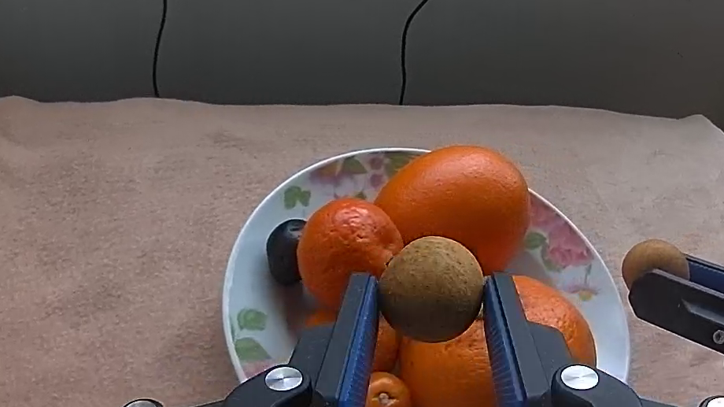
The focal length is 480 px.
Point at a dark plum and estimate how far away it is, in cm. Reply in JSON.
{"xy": [282, 249], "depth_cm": 18.6}
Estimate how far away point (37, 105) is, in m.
0.240
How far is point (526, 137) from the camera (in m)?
0.356
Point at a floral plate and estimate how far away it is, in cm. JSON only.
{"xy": [587, 261], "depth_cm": 23.6}
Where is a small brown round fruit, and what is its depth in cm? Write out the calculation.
Location: (432, 289)
Opposite edges: (392, 326), (472, 255)
Apparent size = sqrt((472 - 392)**2 + (326 - 255)**2) = 107 px
Real size ~ 2.7 cm
Distance = focal length * real size / apparent size = 480 * 2.7 / 107 = 12.1 cm
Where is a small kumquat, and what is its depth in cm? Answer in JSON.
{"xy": [385, 403], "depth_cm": 14.6}
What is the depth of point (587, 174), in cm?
34.2
